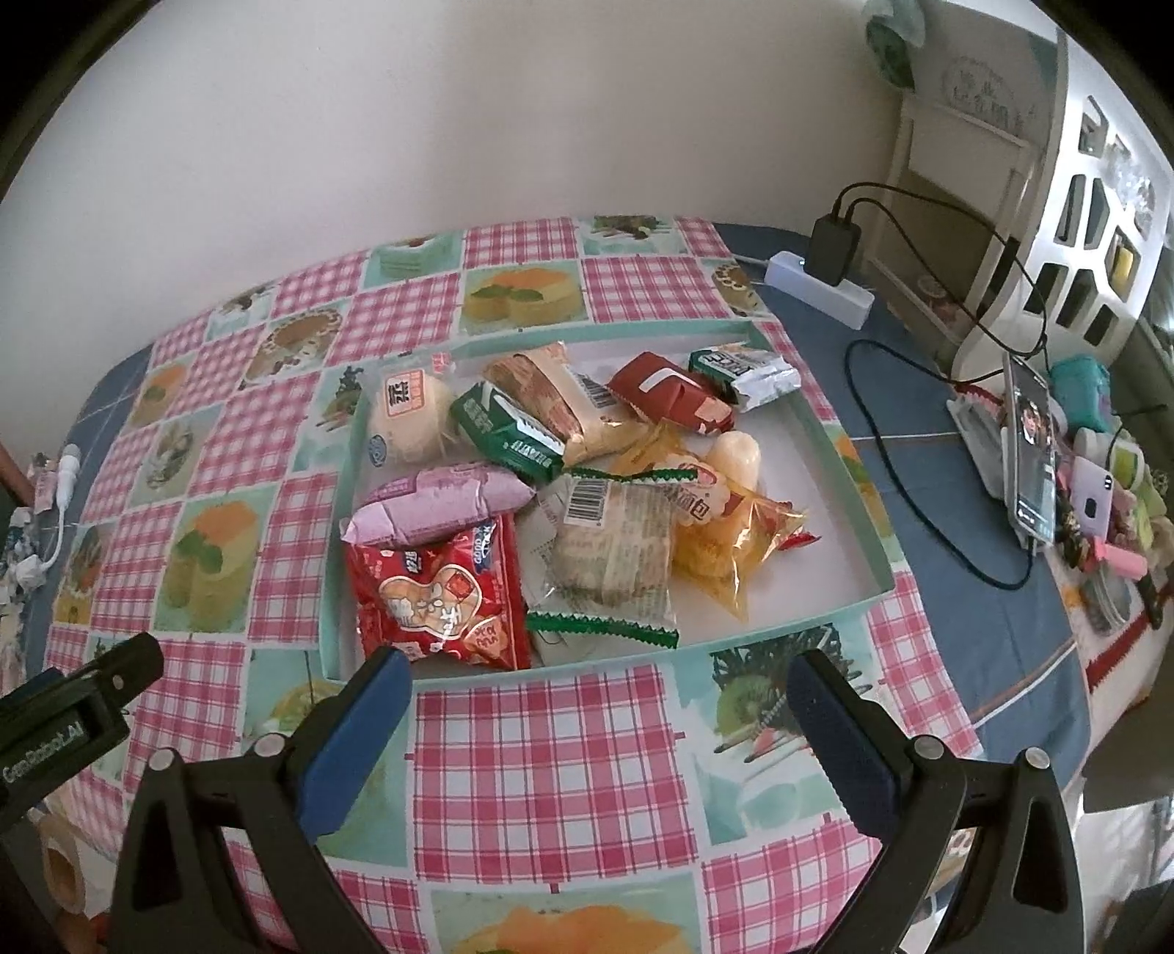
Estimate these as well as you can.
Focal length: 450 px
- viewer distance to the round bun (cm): 24
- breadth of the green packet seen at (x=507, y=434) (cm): 3
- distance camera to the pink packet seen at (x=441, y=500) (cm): 20
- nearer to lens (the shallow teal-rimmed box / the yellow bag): yellow bag
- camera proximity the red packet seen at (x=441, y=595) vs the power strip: red packet
